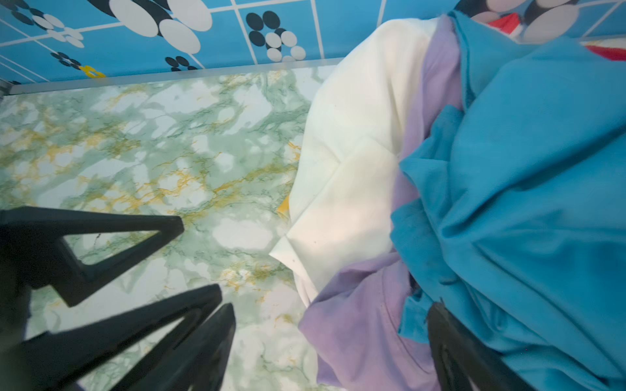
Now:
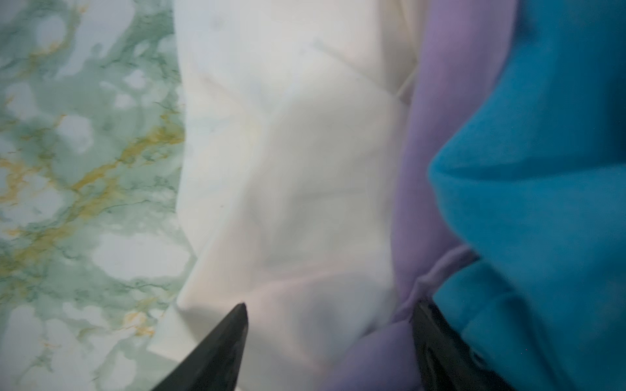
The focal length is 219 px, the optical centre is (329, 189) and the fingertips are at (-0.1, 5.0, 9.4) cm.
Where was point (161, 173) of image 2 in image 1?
[266, 188]
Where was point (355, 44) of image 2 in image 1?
[382, 136]
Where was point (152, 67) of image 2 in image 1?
[274, 135]
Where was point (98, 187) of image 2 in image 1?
[228, 191]
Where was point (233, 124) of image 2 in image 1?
[324, 162]
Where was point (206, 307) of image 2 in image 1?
[299, 243]
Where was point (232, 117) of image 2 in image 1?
[324, 159]
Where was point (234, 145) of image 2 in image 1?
[323, 171]
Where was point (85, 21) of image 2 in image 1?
[245, 111]
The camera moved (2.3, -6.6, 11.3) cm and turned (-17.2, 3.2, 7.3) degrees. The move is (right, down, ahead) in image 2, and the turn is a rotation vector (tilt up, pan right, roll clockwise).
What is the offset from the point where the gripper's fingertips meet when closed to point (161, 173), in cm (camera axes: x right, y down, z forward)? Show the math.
In image 1: (266, 188)
Lens distortion: small
Corrected for the turn = (266, 188) rotated by (17.2, -3.2, -7.3) degrees = (245, 129)
Parallax in x = 245 − 161 = 84 px
Pixels from centre = 245 − 329 = -84 px
Depth = (focal length × move right − pixels from centre × move ahead) / parallax = (219 × 2.3 − (-84) × 11.3) / 84 = (503.7 − (-949.2)) / 84 = 1452.9 / 84 = 17.3 cm
Right of the camera = (x − centre x) × depth / focal length = (161 − 329) × 17.3 / 219 = -13.3 cm
Down from the camera = (y − centre y) × depth / focal length = (173 − 189) × 17.3 / 219 = -1.3 cm
Offset = (right, down, depth) − fingertips = (-13.3, -1.3, 17.3) − (-0.1, 5.0, 9.4) = (-13.2, -6.3, 7.9) cm
Between the fingers? no
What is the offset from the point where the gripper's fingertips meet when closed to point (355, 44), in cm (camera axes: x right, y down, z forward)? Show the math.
In image 1: (382, 136)
Lens distortion: small, but non-square pixels can throw off triangulation
Depth by eye ≈ 8.4 cm
Right of the camera ≈ 1.0 cm
Down from the camera ≈ -5.2 cm
Offset = (right, down, depth) − fingertips = (1.0, -5.2, 8.4) − (-0.1, 5.0, 9.4) = (1.1, -10.2, -1.0) cm
Between the fingers? no
